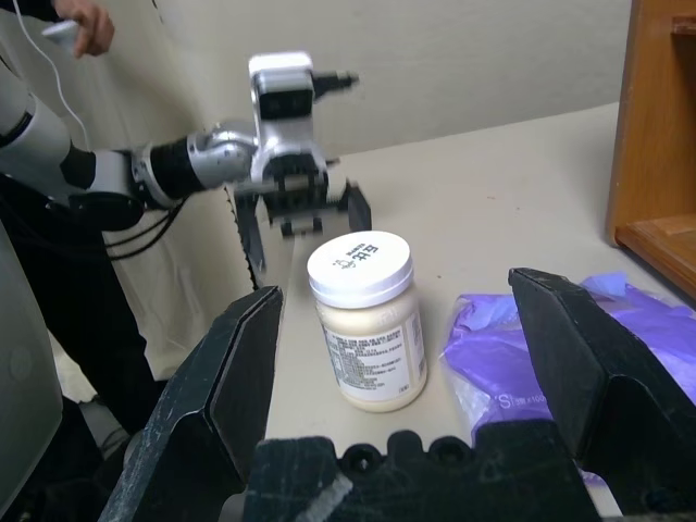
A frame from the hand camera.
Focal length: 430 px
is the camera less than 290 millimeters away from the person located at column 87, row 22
no
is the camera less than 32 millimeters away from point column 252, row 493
no
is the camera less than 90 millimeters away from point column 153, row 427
yes
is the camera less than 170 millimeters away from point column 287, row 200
no
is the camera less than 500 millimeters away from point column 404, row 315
yes
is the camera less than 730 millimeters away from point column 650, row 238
yes
